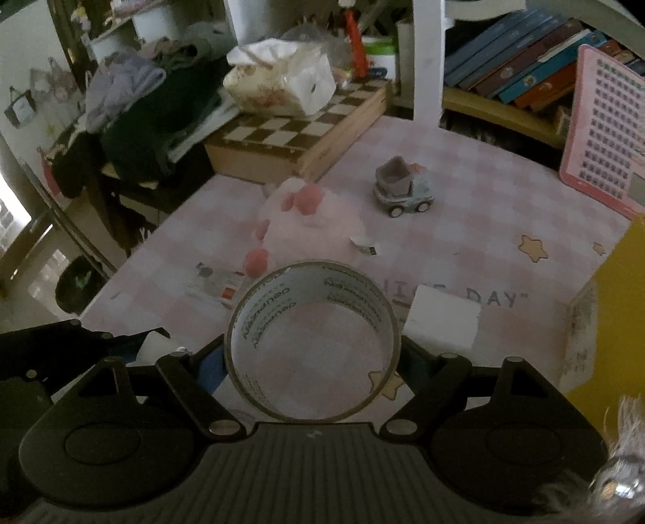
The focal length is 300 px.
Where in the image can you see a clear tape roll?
(313, 341)

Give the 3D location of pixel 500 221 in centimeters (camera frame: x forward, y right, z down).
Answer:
(26.6, 19.6, -4.9)

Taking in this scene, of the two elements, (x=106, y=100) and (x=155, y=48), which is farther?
(x=155, y=48)

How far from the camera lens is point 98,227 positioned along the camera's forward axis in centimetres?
126.8

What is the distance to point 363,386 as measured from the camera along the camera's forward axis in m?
0.194

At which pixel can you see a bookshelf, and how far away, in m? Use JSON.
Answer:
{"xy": [516, 77], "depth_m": 0.310}

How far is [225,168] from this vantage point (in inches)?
13.92

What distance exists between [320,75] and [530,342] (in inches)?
14.37

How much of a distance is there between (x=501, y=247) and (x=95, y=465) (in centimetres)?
31.1

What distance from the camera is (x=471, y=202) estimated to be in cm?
28.6

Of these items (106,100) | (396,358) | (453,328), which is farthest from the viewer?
(106,100)

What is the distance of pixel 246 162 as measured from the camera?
32.6cm

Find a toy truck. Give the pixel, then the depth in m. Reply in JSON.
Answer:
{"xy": [403, 192], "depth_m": 0.266}

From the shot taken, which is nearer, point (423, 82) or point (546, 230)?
point (546, 230)

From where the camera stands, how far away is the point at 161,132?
365 mm

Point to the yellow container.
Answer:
(617, 315)

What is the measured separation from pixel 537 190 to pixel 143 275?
469 millimetres

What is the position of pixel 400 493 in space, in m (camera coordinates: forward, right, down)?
(0.039, 0.015, 0.038)

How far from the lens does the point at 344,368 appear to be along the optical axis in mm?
204

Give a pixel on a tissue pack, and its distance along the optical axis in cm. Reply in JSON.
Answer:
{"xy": [278, 87], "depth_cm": 29.2}

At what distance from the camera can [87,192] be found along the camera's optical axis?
0.469 metres

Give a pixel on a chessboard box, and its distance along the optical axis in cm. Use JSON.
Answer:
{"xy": [298, 141], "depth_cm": 30.3}

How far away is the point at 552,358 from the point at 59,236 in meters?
2.908
